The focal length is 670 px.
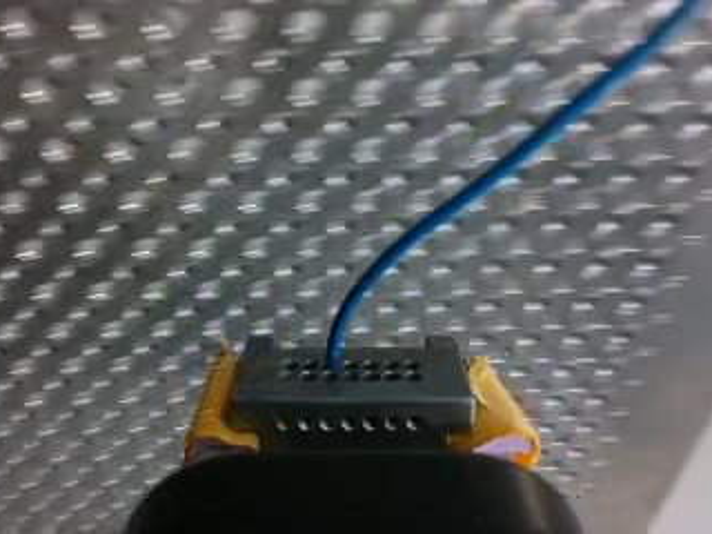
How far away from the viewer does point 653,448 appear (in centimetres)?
34.0

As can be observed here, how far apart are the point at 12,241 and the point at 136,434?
11.4 cm

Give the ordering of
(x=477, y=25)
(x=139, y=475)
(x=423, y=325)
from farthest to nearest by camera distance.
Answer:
(x=139, y=475), (x=423, y=325), (x=477, y=25)

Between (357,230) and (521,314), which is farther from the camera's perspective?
(521,314)

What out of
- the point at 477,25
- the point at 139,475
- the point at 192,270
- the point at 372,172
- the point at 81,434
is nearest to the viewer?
the point at 477,25

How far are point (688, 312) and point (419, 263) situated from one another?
0.390 ft

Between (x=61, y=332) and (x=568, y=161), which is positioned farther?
(x=61, y=332)

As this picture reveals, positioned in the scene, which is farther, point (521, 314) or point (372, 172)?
point (521, 314)

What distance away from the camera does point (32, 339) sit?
26.4cm

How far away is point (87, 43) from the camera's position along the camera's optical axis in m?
0.195

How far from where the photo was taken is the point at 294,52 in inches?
7.93

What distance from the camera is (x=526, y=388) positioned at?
305mm

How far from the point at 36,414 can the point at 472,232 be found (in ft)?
0.670

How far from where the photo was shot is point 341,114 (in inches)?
8.46

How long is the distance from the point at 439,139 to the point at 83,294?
5.68 inches

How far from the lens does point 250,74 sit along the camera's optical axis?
0.204m

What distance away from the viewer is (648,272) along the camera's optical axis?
26.7 cm

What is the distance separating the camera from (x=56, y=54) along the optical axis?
19.6 centimetres

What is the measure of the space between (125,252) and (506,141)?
139 mm

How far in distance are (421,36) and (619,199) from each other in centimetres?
9.7

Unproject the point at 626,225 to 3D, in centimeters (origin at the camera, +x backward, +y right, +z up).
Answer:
(-25.2, 10.0, 1.5)

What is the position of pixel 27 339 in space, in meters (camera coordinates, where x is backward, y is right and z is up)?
(-0.263, -0.130, -0.029)

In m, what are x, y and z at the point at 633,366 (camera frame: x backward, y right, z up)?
(-0.301, 0.123, -0.044)
